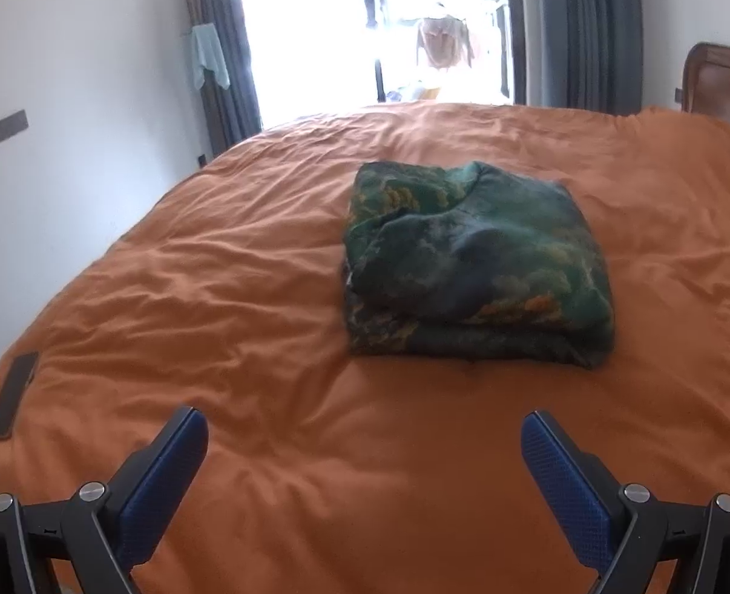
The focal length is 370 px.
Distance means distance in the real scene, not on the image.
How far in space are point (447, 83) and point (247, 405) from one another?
300.4 centimetres

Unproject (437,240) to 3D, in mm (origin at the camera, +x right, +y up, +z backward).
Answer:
(62, 48, -315)

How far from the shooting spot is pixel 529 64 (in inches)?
82.08

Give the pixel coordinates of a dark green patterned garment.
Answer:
(475, 268)

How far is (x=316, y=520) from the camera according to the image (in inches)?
8.71

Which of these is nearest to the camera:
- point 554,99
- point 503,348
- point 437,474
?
point 437,474

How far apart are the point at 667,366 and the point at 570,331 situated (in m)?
0.133

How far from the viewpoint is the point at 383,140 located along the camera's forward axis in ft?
3.270

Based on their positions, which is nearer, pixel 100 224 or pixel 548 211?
pixel 548 211

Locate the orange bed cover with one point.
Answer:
(257,329)

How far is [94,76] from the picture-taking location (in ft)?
4.146

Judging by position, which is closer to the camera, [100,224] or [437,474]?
[437,474]

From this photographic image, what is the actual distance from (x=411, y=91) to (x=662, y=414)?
9.863ft

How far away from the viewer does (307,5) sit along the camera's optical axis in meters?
2.181

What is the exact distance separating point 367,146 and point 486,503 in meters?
0.920

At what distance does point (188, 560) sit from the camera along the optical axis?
0.629 feet

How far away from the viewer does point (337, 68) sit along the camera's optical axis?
8.203 ft

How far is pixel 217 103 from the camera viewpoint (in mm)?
2317

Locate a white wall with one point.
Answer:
[33,147]

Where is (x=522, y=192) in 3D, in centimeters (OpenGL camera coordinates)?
(17.9, 12.0, -39.3)
